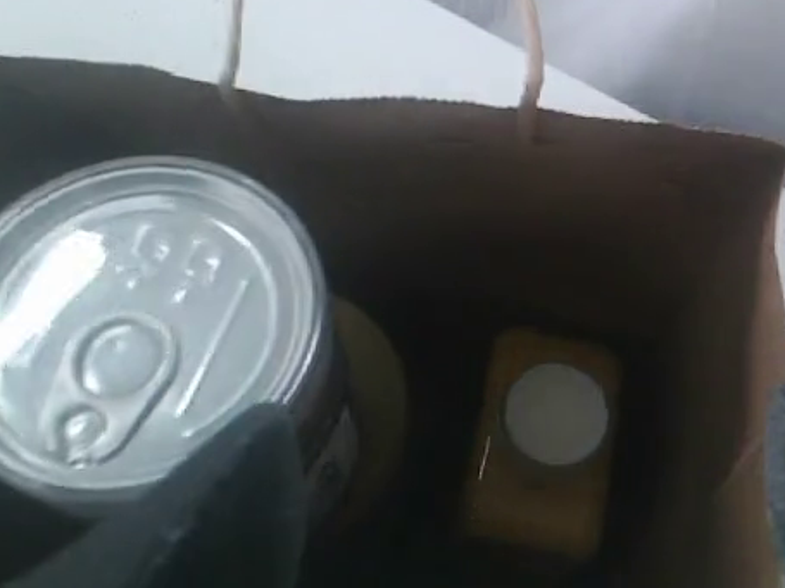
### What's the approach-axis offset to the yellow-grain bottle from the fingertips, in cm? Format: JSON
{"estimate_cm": 14.5}

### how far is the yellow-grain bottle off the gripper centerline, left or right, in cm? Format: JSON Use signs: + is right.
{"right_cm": 0.4}

